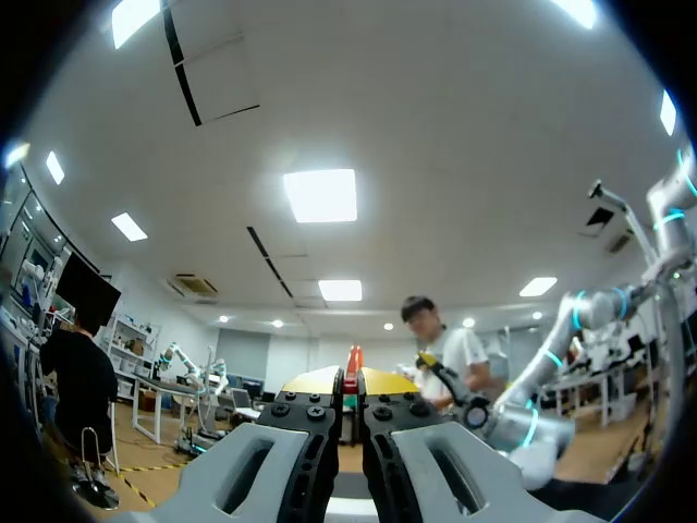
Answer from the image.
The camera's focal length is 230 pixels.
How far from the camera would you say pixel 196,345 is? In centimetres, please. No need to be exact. 466 centimetres.
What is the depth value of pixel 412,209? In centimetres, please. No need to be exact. 212 centimetres.
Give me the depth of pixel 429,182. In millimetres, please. 1819 millimetres.
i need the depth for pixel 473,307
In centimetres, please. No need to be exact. 416 centimetres.
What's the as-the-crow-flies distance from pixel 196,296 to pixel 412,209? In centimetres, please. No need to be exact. 441 centimetres.
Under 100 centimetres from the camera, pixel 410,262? No.
